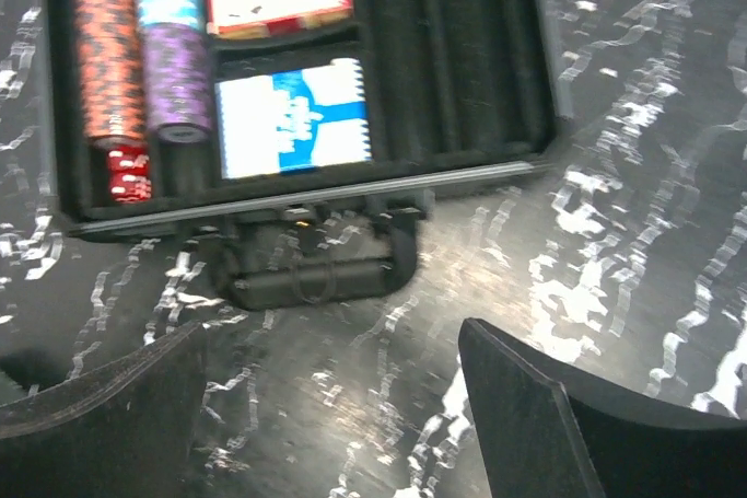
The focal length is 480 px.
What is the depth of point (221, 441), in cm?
32.5
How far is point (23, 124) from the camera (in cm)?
36.1
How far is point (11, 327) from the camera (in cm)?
35.0
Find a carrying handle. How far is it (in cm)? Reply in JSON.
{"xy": [328, 281], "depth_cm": 30.1}
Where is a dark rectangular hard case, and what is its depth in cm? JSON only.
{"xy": [467, 99], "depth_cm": 30.9}
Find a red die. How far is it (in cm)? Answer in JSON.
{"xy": [129, 185], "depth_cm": 31.8}
